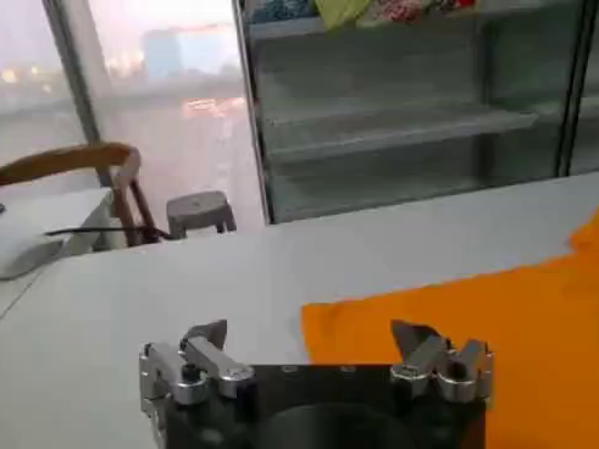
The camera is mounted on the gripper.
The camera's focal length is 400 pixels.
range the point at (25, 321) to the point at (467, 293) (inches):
18.8
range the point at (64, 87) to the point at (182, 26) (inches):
21.8
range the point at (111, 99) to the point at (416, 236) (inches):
62.2
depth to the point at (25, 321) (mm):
436
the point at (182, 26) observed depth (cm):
159.7
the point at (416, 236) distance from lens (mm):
526
